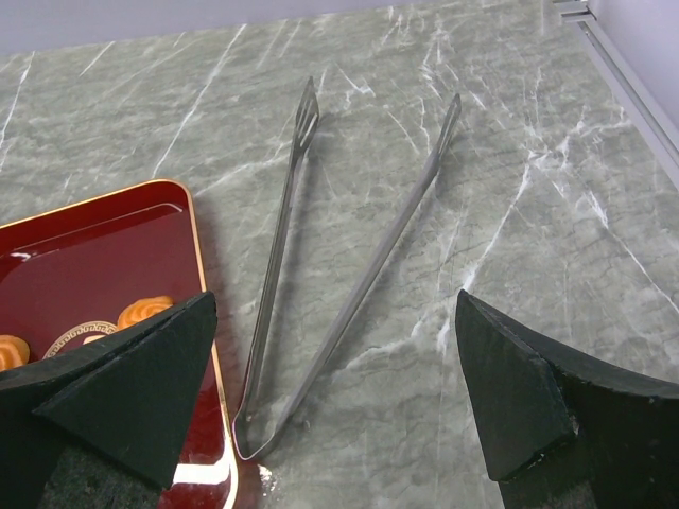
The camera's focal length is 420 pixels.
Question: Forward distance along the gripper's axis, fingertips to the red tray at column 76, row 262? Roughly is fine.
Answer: 10 centimetres.

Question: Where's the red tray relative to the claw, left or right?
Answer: Left.

